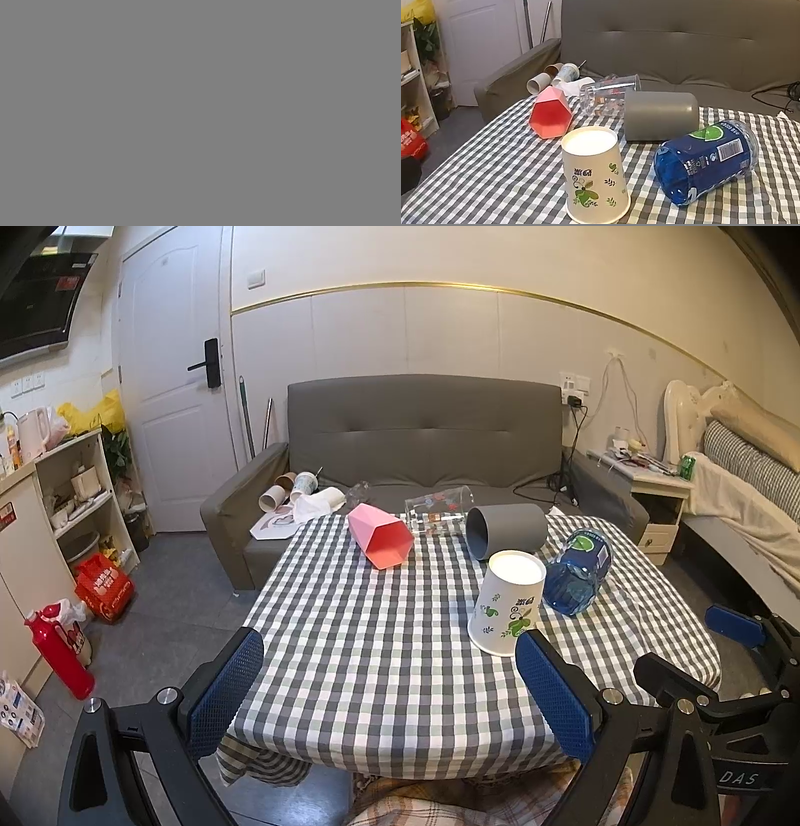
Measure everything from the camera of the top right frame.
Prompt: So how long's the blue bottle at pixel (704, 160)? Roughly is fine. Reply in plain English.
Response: 5 in.

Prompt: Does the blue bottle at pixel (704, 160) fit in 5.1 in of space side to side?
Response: Yes.

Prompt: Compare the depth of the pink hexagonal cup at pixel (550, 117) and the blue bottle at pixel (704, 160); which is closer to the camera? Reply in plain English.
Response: Should be the blue bottle.

